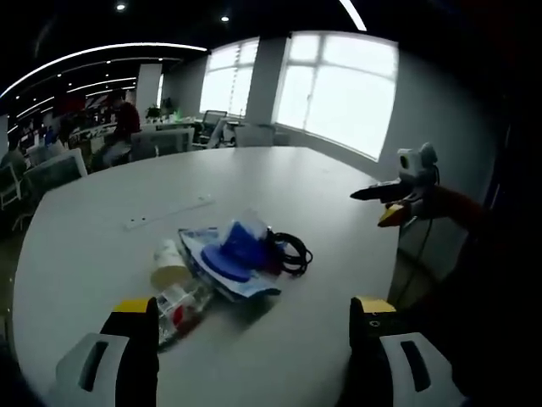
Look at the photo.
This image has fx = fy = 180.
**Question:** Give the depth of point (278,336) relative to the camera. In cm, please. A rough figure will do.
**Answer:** Approximately 24 centimetres

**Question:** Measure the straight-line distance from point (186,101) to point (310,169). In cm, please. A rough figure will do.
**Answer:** Approximately 503 centimetres

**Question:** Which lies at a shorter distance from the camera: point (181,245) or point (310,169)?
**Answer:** Point (181,245)

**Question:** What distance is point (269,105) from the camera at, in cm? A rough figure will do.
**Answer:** Approximately 269 centimetres

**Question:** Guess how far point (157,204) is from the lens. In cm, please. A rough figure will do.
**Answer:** Approximately 47 centimetres

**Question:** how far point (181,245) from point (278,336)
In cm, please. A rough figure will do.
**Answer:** Approximately 27 centimetres

